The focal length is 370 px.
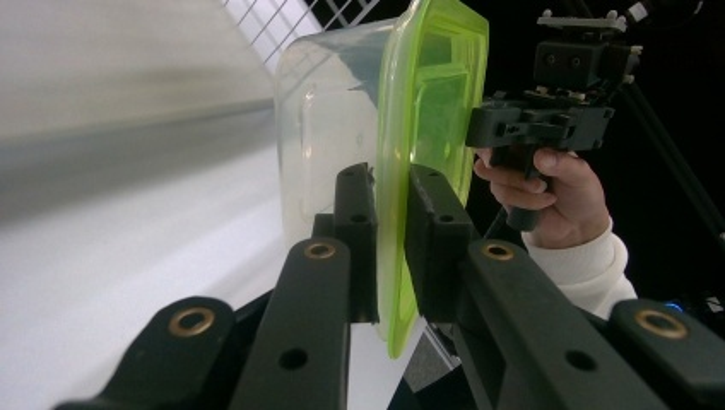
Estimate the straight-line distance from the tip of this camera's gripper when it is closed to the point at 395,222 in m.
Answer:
0.011

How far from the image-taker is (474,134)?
0.716 feet

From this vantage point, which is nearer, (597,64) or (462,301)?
(462,301)

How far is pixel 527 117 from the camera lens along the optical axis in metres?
0.239

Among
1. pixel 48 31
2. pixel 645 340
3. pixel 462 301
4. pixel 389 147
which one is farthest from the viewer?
pixel 48 31

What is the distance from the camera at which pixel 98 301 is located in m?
0.200

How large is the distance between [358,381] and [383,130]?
256mm

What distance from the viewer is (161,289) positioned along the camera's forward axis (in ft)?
0.745

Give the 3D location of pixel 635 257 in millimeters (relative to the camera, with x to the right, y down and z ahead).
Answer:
(838, 159, 1132)

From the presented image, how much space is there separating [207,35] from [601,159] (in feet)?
3.654

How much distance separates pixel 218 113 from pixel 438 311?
30.9 cm

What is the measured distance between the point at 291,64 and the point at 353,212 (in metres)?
0.096

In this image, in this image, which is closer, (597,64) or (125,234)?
(125,234)

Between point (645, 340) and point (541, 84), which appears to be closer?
point (645, 340)

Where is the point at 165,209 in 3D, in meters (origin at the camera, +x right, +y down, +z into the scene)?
(-0.136, 0.003, 0.255)

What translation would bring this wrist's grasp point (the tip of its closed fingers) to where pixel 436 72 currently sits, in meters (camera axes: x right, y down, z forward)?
(0.033, -0.063, 0.082)

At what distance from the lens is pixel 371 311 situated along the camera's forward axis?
86mm

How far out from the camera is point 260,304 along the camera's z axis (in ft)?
0.232

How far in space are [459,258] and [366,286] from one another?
22 mm

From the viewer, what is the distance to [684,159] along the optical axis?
3.272ft

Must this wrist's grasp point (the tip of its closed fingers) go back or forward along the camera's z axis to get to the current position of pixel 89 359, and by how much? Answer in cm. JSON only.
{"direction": "forward", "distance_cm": 7.8}

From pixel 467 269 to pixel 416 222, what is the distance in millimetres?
22

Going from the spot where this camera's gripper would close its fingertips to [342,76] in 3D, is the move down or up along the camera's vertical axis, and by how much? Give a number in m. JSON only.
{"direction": "up", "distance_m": 0.043}

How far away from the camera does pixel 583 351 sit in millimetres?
51

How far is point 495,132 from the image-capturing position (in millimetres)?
222

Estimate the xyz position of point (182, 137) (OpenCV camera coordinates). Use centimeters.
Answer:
(-14.4, -5.4, 29.5)

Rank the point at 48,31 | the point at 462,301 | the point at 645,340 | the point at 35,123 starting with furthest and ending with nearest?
the point at 48,31 → the point at 35,123 → the point at 462,301 → the point at 645,340
